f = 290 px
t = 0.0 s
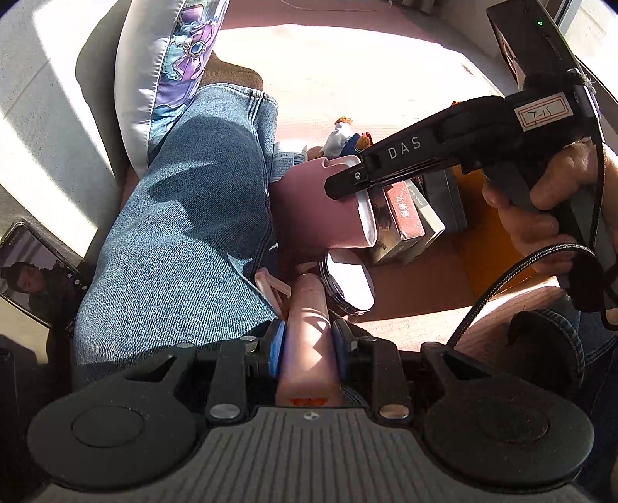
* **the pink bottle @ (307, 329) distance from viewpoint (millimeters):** 129
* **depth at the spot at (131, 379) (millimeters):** 66
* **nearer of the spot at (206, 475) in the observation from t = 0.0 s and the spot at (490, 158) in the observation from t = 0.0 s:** spot at (206, 475) in the observation from t = 0.0 s
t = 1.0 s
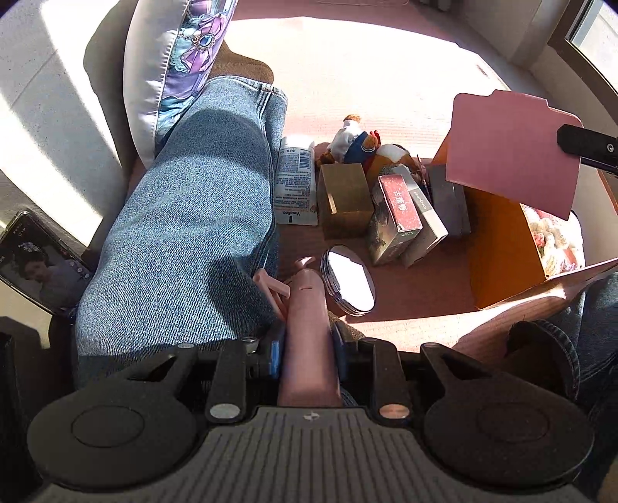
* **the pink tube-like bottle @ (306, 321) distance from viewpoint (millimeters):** 132
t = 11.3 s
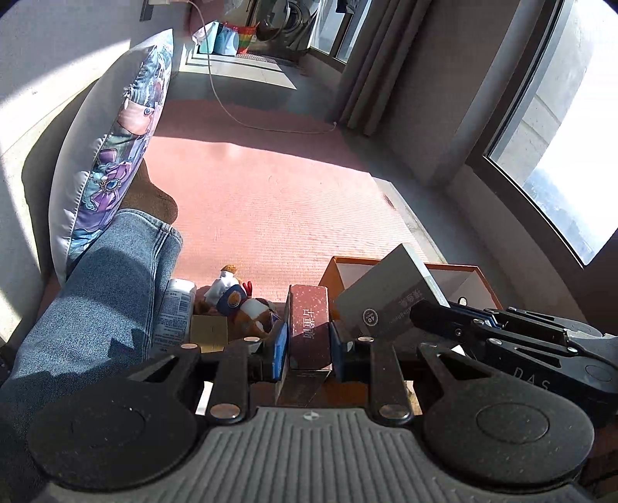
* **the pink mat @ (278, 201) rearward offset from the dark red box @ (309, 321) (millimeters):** 465
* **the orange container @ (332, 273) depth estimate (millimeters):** 361
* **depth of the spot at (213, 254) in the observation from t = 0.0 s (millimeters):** 150
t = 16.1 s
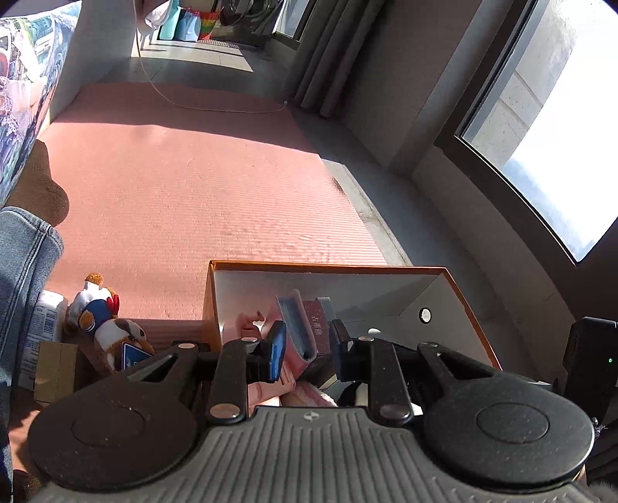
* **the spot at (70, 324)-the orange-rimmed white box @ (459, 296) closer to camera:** spot at (70, 324)
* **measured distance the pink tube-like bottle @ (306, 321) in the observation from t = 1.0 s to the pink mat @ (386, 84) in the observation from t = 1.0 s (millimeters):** 477
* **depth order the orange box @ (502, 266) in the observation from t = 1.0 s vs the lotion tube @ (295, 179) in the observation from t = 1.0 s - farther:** lotion tube
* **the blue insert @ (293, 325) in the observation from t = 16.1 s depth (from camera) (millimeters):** 236
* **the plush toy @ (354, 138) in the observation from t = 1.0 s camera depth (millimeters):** 307
